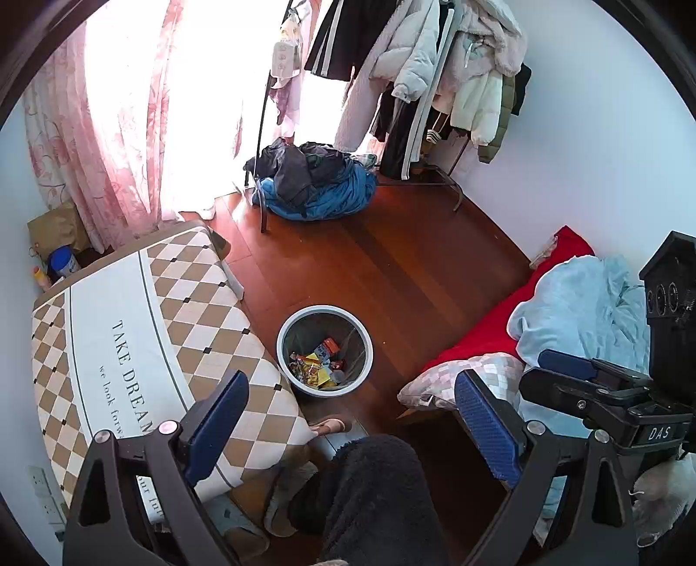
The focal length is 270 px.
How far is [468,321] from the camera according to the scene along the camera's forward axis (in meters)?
1.19

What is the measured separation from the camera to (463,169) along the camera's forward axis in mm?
1702

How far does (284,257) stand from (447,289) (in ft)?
2.60

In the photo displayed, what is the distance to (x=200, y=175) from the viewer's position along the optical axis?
96.3cm

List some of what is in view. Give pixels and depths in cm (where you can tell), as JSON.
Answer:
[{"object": "pink curtain", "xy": [109, 131]}, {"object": "checked pillow", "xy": [497, 374], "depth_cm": 48.7}, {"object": "cloth-covered bench", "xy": [144, 331], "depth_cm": 39.5}, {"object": "wooden floor", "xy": [392, 261], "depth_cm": 127.6}, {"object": "pale blue cover", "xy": [583, 301]}, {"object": "clothes rack", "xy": [426, 79], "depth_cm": 72.8}]

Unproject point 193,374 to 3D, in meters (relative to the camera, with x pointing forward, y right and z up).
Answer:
(0.388, -0.268, -0.135)

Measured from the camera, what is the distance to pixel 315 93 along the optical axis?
41.46 inches

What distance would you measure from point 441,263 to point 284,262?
32.08 inches

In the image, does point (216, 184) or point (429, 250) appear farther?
point (429, 250)

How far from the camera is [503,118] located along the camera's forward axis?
1.01 metres

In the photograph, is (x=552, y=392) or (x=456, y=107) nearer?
(x=552, y=392)

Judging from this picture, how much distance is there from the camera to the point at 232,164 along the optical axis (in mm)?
1106

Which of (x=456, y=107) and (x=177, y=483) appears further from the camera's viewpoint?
(x=456, y=107)

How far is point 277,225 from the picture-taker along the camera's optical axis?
48.37 inches

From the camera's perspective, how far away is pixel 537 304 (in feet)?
1.79

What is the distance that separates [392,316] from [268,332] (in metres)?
0.50

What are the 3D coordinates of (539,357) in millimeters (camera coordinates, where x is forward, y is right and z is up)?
(189, 168, -54)

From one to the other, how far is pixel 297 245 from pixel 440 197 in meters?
1.20
